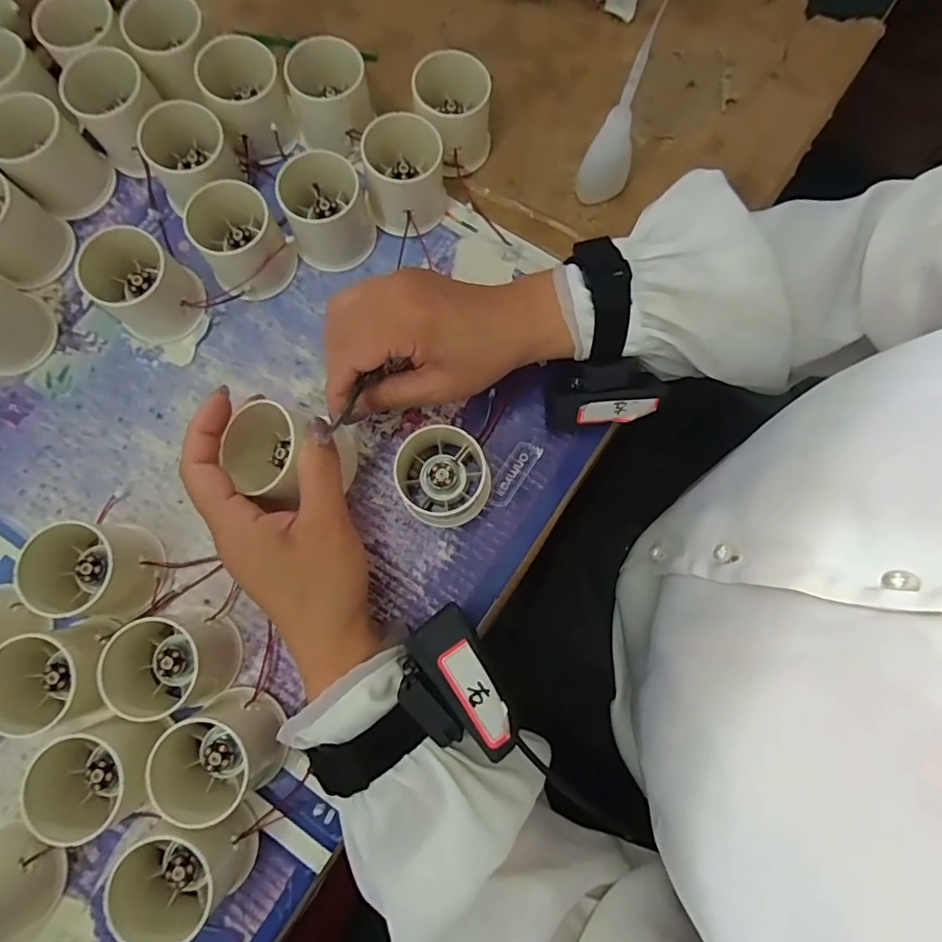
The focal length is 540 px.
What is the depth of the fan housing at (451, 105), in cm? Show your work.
Opposite edges: (451, 49), (451, 177)
Actual span ≈ 8.8 cm
Apparent span = 177 - 49 = 128 px
Depth = focal length · actual span / apparent span = 540 · 8.8 / 128 = 37.1 cm
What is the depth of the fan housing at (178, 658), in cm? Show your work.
Opposite edges: (97, 665), (241, 665)
Actual span ≈ 8.0 cm
Apparent span = 241 - 97 = 144 px
Depth = focal length · actual span / apparent span = 540 · 8.0 / 144 = 30.0 cm
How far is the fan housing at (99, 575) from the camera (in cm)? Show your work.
Opposite edges: (13, 571), (160, 571)
Actual span ≈ 8.4 cm
Apparent span = 160 - 13 = 147 px
Depth = focal length · actual span / apparent span = 540 · 8.4 / 147 = 30.9 cm
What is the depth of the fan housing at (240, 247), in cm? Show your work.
Opposite edges: (203, 186), (277, 294)
Actual span ≈ 8.5 cm
Apparent span = √((277 - 203)² + (294 - 186)²) = 131 px
Depth = focal length · actual span / apparent span = 540 · 8.5 / 131 = 35.0 cm
